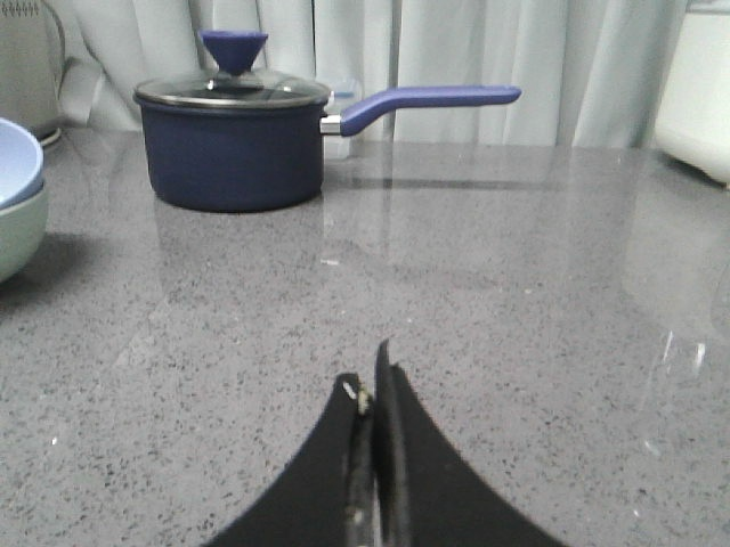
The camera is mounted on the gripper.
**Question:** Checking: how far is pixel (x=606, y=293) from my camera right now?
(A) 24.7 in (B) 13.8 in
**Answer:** (B)

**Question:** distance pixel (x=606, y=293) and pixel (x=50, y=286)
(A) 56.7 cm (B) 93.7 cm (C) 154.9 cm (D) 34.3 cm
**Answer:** (D)

